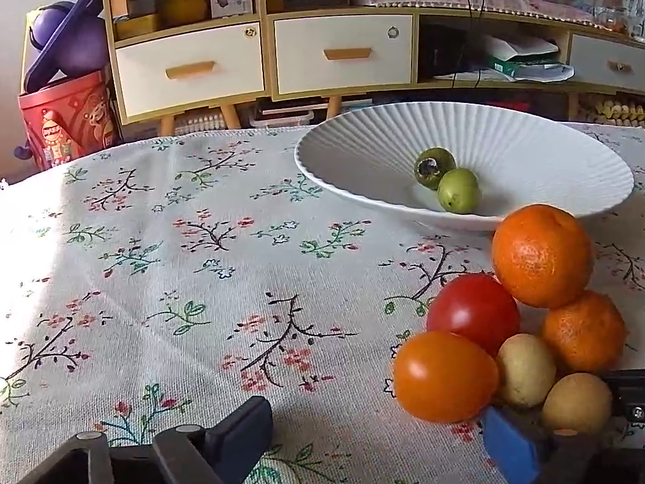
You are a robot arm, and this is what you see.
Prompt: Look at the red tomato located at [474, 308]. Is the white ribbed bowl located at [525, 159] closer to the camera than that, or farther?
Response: farther

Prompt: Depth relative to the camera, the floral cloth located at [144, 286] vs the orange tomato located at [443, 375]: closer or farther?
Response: farther

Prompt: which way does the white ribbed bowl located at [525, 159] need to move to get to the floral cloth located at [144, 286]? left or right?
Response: left

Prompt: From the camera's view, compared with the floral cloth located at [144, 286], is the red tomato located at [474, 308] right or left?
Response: right

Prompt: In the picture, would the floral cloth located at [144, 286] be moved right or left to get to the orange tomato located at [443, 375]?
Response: right

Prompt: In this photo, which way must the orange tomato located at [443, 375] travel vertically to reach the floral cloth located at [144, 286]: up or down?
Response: up

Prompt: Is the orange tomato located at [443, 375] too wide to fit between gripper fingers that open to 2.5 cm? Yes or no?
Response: yes

